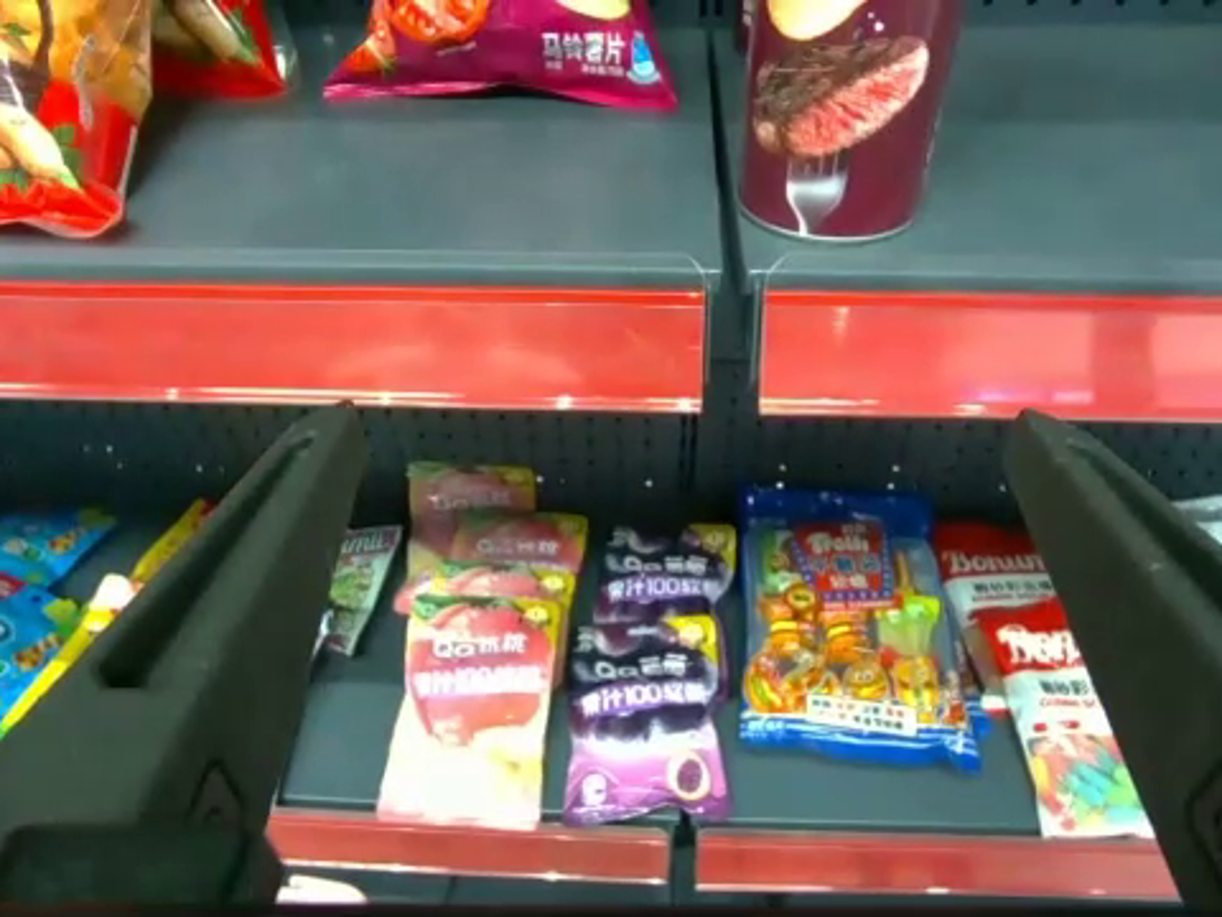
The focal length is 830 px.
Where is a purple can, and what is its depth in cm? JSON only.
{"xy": [846, 54], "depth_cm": 24.7}
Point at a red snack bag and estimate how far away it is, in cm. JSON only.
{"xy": [568, 49], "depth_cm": 37.3}
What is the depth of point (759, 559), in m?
0.66
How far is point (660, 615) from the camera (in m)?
0.65
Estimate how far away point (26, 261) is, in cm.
28.5
